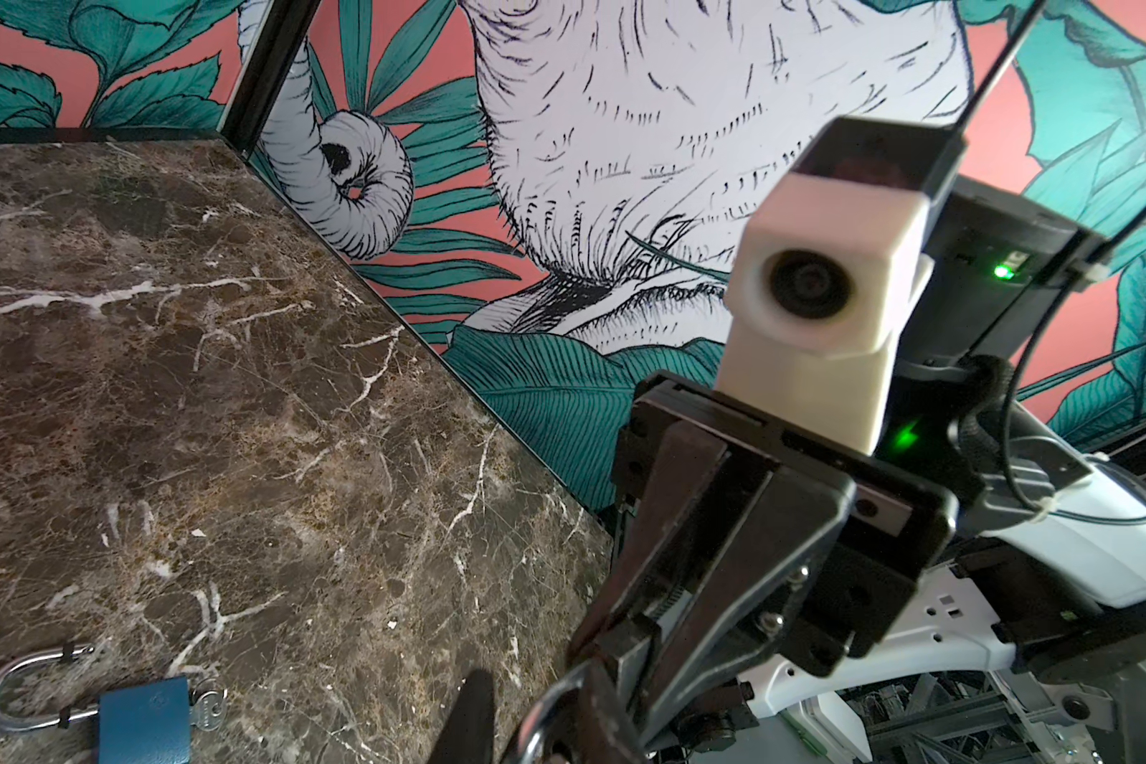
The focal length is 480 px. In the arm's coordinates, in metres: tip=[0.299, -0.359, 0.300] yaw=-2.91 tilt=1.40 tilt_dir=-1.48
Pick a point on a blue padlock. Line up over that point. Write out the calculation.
Blue padlock: at (149, 715)
Spot straight below the gripper: (525, 694)
Offset right in the image ~ -0.039 m
Offset up in the image ~ 0.068 m, ignoring height (the point only appears below the landing spot because of the viewpoint)
Image right, in the arm's axes = (cos(yaw), sin(yaw)) = (cos(-2.91), sin(-2.91)) = (-0.973, -0.230)
Image up, in the arm's axes = (-sin(yaw), cos(yaw)) = (0.230, -0.973)
Move = offset right * image right + offset up * image up = -0.039 * (-0.973, -0.230) + 0.068 * (0.230, -0.973) = (0.054, -0.057) m
New position = tip + move = (0.299, -0.359) + (0.054, -0.057) = (0.353, -0.416) m
Length of the move = sqrt(0.054**2 + (-0.057)**2) = 0.079 m
Lined up before the move (within 0.02 m)? 0.079 >= 0.02, so no
